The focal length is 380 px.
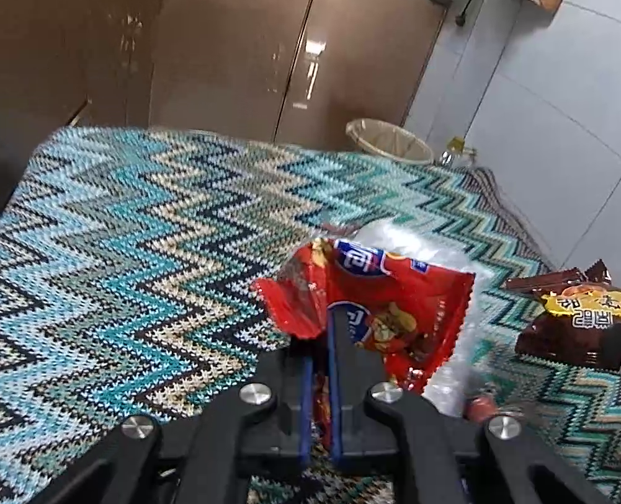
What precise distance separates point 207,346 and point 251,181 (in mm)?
198

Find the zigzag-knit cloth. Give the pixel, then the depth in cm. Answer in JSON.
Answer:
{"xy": [110, 248], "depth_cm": 26.4}

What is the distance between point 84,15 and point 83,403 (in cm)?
52.5

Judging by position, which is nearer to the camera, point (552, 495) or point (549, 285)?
point (552, 495)

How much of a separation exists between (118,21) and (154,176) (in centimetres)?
49.3

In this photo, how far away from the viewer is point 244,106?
1190 mm

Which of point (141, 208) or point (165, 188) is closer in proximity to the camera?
point (141, 208)

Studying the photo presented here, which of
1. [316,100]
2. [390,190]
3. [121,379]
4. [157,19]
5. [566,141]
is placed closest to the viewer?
[121,379]

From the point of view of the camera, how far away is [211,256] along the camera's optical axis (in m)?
0.290

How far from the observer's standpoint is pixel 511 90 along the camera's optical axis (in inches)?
38.22

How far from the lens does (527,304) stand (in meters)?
0.354

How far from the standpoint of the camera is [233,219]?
13.00 inches

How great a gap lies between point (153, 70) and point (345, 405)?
1239 millimetres

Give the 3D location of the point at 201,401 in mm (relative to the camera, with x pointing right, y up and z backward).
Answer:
(-63, -88, -204)

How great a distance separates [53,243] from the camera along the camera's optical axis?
0.810ft

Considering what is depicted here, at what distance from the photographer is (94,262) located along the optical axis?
0.249 metres

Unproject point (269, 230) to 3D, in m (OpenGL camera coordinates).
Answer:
(-0.036, 0.018, -0.333)

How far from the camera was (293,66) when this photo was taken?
1119mm

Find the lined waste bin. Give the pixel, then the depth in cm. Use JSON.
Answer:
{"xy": [389, 139], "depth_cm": 121.6}

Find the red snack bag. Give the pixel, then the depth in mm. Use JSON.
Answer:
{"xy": [389, 304], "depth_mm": 130}
